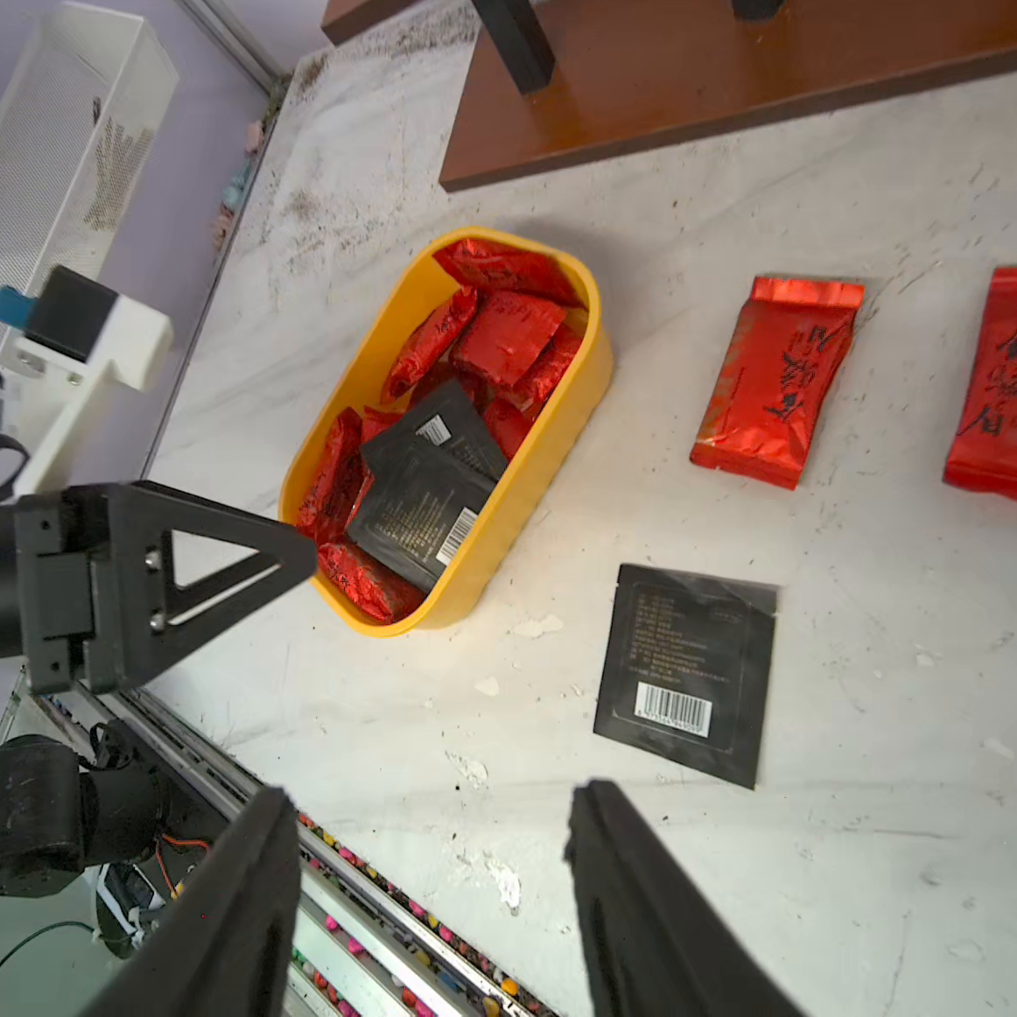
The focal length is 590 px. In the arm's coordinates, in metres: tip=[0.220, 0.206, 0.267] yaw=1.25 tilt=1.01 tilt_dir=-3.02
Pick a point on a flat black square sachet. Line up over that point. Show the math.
Flat black square sachet: pixel (686, 672)
Spot straight below the gripper: (720, 779)
Error right in the picture ≈ -0.008 m
Error up in the picture ≈ 0.047 m
Picture right, in the arm's axes = (cos(yaw), sin(yaw)) = (cos(1.25), sin(1.25)) = (0.315, 0.949)
Picture up, in the arm's axes = (-sin(yaw), cos(yaw)) = (-0.949, 0.315)
Move = error right × picture right + error up × picture up = -0.008 × (0.315, 0.949) + 0.047 × (-0.949, 0.315) = (-0.047, 0.007) m
Goal = tip + move = (0.220, 0.206) + (-0.047, 0.007) = (0.173, 0.213) m
Distance to move = √((-0.047)² + 0.007²) = 0.048 m
Lined up to begin with (within 0.02 m)? 0.048 ≥ 0.02, so no
